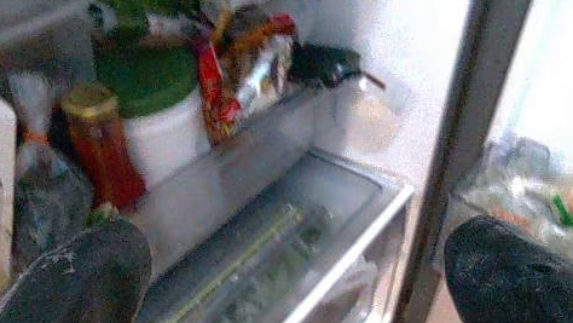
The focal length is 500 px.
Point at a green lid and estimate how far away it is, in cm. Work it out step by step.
Pixel: (150, 79)
Edges: (102, 82), (196, 82)
Size in the image = 196 - 102 = 94 px
Physical size ~ 7.4 cm
Depth = focal length * physical size / size in the image = 500 * 7.4 / 94 = 39.4 cm
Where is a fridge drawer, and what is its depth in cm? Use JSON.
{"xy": [229, 317], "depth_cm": 46.6}
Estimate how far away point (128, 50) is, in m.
0.407
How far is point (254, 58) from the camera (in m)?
0.436
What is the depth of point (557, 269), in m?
0.074
